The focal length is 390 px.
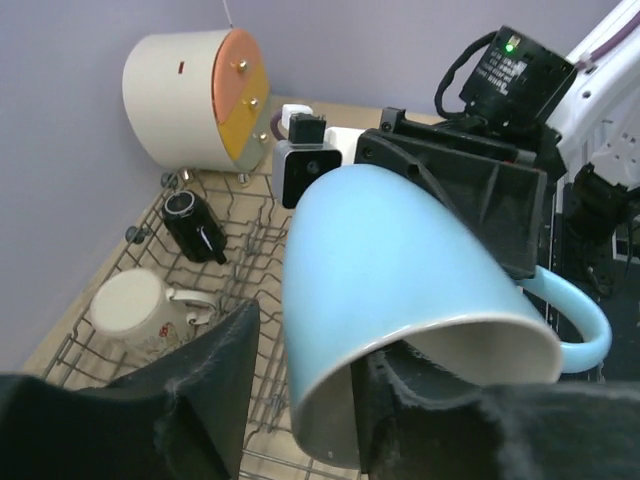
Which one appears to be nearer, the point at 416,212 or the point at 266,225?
the point at 416,212

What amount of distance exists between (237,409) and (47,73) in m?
0.646

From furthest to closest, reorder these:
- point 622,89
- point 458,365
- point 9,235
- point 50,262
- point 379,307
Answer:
1. point 50,262
2. point 9,235
3. point 622,89
4. point 458,365
5. point 379,307

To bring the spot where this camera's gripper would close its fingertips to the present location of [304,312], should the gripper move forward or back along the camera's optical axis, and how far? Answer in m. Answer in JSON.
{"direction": "back", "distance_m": 0.026}

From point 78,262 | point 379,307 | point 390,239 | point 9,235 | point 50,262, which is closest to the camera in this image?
point 379,307

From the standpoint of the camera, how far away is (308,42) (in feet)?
2.819

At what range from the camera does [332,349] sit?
0.104 meters

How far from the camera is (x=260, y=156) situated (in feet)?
2.599

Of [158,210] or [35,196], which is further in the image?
[158,210]

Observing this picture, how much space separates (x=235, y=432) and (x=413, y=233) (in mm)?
78

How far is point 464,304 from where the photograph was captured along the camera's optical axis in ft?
0.324

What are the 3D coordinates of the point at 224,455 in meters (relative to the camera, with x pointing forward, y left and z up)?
(0.090, 0.023, -0.049)

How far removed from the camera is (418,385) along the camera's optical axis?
0.230 ft

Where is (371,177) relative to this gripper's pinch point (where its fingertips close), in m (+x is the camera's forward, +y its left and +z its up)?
(0.014, -0.028, 0.052)

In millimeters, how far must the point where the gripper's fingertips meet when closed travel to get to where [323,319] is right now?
36

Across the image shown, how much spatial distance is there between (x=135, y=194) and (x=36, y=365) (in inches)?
12.98

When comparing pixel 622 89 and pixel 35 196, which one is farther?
pixel 35 196

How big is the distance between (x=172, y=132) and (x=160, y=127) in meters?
0.021

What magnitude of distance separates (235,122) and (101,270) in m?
0.360

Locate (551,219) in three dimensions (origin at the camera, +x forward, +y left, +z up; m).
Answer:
(0.645, -0.379, 0.040)

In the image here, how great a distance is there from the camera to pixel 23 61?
20.39 inches

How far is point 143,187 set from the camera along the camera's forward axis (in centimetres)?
75.8

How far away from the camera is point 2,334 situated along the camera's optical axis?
1.863 ft

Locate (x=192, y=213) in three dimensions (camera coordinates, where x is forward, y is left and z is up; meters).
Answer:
(0.597, 0.204, 0.046)

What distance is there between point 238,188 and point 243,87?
7.68 inches

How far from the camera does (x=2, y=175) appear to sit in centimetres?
52.2

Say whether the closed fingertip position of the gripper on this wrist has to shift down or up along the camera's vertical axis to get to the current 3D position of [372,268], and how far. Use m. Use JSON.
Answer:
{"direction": "up", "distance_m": 0.017}
